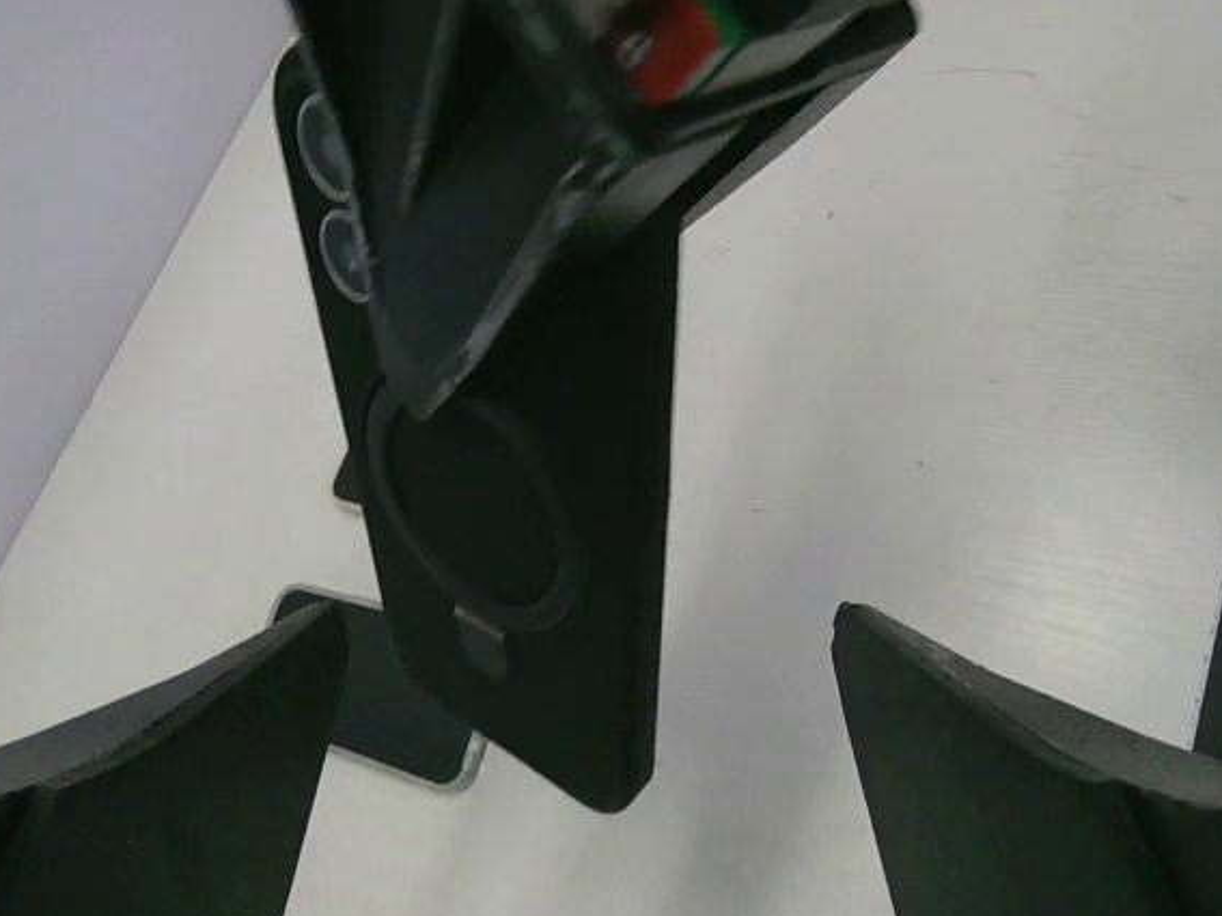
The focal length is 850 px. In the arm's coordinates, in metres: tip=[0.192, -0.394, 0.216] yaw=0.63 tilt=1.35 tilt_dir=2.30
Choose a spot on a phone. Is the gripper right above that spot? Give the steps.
Phone: at (389, 723)
Spot straight below the gripper: (588, 623)
Error right in the picture ~ -0.199 m
Error up in the picture ~ 0.038 m, after correcting for the viewing angle (in raw pixels, the point is below the landing spot)
Picture right, in the arm's axes = (cos(yaw), sin(yaw)) = (cos(0.63), sin(0.63)) = (0.808, 0.589)
Picture up, in the arm's axes = (-sin(yaw), cos(yaw)) = (-0.589, 0.808)
Move = error right * picture right + error up * picture up = -0.199 * (0.808, 0.589) + 0.038 * (-0.589, 0.808) = (-0.183, -0.087) m
Target = tip + move = (0.192, -0.394) + (-0.183, -0.087) = (0.009, -0.481) m
Distance to move = sqrt((-0.183)**2 + (-0.087)**2) = 0.203 m
Lined up (within 0.02 m)? 0.203 >= 0.02, so no
